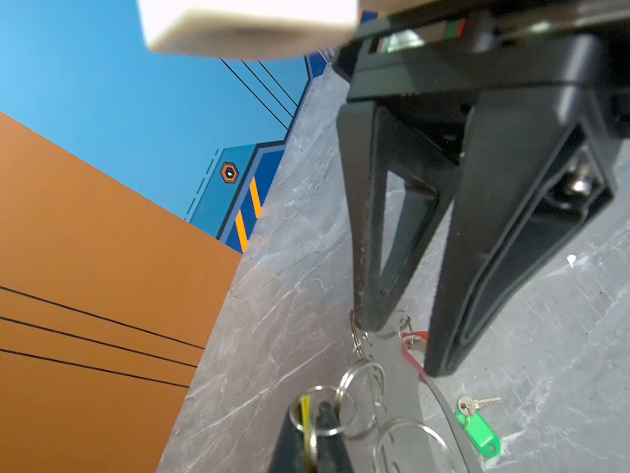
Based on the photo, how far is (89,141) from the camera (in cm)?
50.4

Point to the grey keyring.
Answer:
(402, 402)

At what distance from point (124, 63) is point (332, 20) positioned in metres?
0.643

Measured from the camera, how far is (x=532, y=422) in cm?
30.0

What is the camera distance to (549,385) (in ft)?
0.999

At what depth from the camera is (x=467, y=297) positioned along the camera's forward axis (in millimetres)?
89

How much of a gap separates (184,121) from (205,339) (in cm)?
41.5

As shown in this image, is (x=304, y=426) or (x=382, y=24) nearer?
(x=304, y=426)

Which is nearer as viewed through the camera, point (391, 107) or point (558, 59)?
point (558, 59)

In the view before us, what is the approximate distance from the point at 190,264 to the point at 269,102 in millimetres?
406

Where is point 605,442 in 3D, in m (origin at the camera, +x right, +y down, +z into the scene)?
(0.244, 0.162, 0.267)

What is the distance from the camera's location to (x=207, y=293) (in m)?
0.658

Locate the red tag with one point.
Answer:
(412, 354)

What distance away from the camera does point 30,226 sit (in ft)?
1.475

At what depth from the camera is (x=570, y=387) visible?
0.969ft

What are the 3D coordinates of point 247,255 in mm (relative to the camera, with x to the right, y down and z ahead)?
(-152, 41, 705)

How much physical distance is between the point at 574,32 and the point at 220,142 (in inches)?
26.58

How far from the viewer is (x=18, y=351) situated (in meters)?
0.443

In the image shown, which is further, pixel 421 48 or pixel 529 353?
pixel 529 353
